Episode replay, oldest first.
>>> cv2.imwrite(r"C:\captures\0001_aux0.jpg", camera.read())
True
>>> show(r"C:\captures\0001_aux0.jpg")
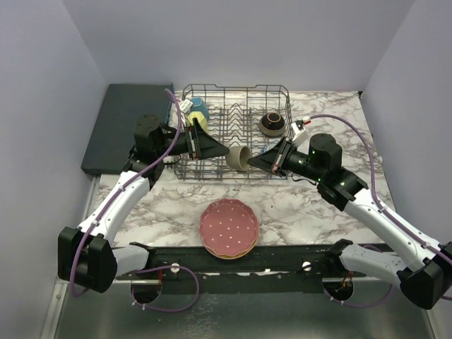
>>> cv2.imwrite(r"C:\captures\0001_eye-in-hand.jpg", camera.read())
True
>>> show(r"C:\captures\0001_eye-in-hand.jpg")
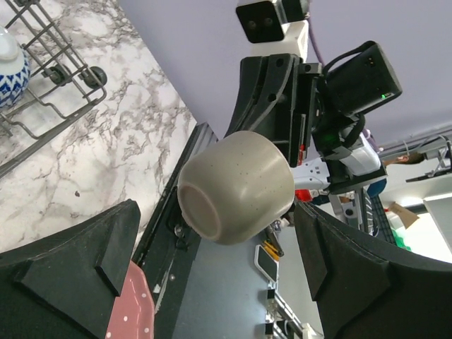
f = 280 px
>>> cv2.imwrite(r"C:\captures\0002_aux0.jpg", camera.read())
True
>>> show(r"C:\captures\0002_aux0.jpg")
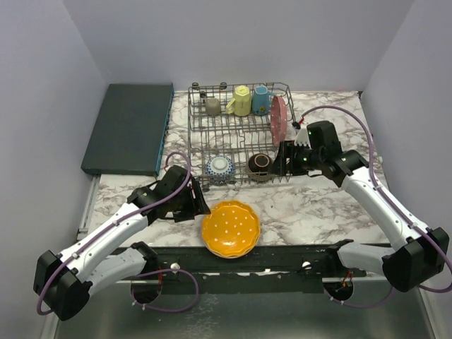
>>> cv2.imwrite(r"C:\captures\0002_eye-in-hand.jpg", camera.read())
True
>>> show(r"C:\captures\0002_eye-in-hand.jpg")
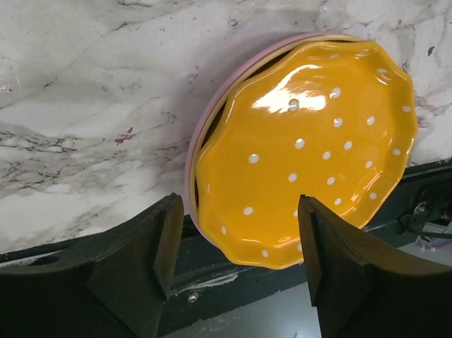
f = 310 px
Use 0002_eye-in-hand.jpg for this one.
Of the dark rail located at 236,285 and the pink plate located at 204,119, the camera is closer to the pink plate.
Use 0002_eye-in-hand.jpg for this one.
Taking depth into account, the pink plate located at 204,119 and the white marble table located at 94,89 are 66 mm apart.
